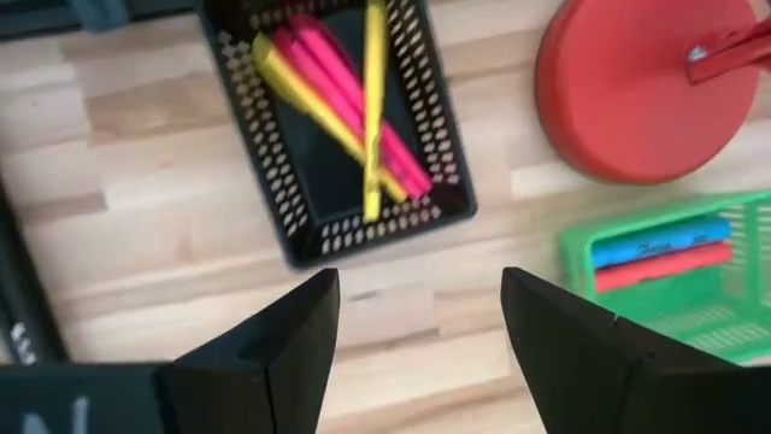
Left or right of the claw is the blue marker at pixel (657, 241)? Right.
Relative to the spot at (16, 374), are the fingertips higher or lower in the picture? The fingertips are higher in the picture.
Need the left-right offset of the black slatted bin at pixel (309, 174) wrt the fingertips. 6.4 cm left, more or less.
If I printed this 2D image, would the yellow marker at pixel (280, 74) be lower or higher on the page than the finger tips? The yellow marker at pixel (280, 74) is higher in the 2D image.
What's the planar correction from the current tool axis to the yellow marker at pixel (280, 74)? The gripper should go 7.6 cm left and 5.8 cm up.
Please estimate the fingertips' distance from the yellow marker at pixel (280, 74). It measures 18.2 cm.
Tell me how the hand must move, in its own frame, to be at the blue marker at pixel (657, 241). Using the gripper's own axes, the move from the fingertips to the blue marker at pixel (657, 241) is 18.4 cm right, 5.5 cm down and 16.2 cm forward.
